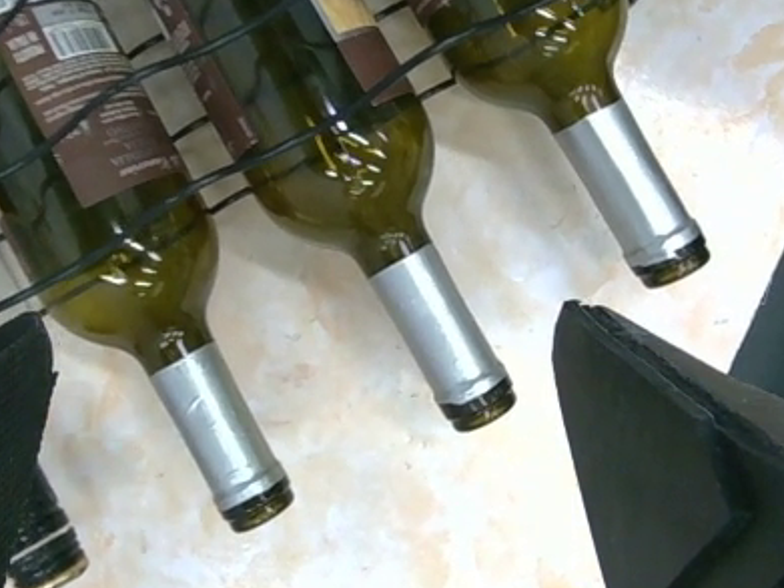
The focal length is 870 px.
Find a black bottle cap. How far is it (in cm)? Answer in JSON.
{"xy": [484, 408], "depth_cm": 31.8}
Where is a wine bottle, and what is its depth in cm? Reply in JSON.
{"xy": [131, 298], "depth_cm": 32.1}
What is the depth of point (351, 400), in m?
0.38
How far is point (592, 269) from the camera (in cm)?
37.9
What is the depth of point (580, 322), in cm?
14.0
